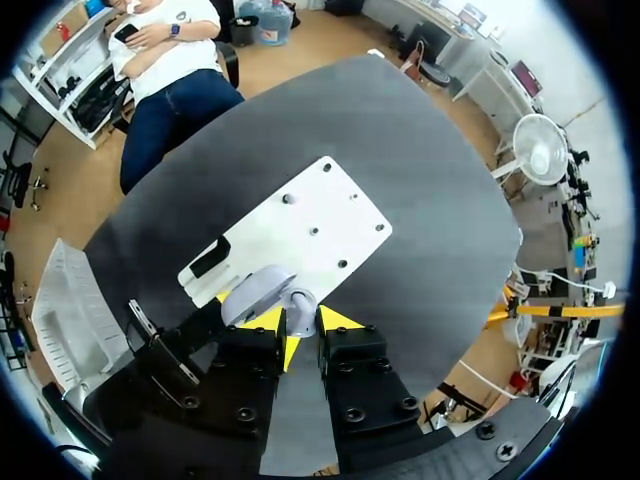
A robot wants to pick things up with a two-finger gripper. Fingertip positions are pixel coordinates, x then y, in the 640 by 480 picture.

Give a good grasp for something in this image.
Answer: [[205, 246], [223, 271]]

